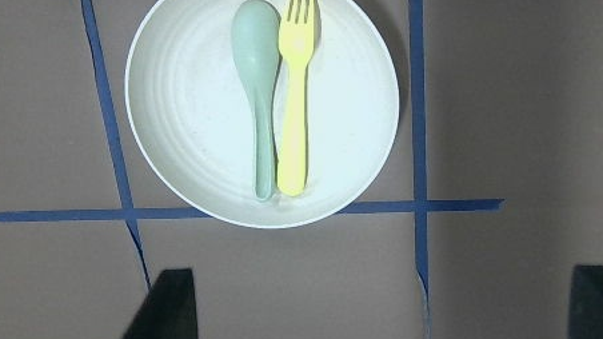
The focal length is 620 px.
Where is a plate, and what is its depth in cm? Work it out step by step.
Pixel: (186, 108)
Edges: (124, 95), (399, 95)
Size in the image = 399 - 124 = 275 px
Real size ≈ 19.9 cm
Distance = focal length * real size / size in the image = 620 * 19.9 / 275 = 44.9 cm
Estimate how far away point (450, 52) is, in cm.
44.9
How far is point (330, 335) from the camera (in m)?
0.543
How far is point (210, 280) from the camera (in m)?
0.536
